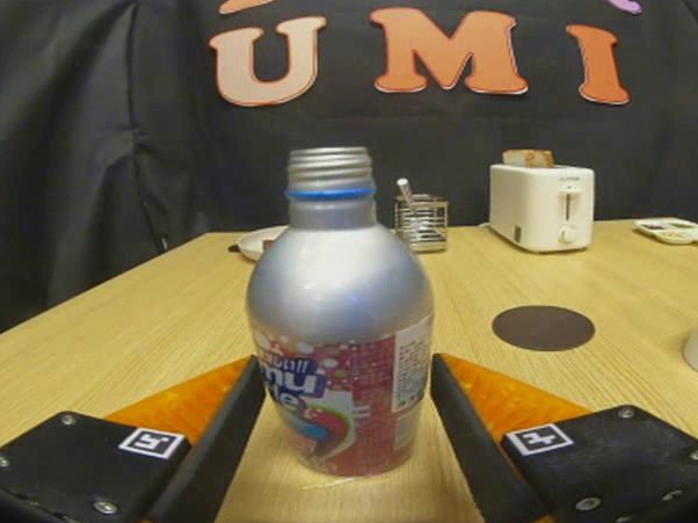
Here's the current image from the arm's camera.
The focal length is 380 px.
Report the point-to-point distance between the wood-grain table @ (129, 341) and the bottle @ (340, 320). Measure in inches. -> Approximately 11.9 in.
How wide is the bottle, for grasping purposes? Measure in inches. -> 2.6 in or so.
Between the wood-grain table and the bottle, which is further from where the shot was taken? -> The wood-grain table is the more distant one.
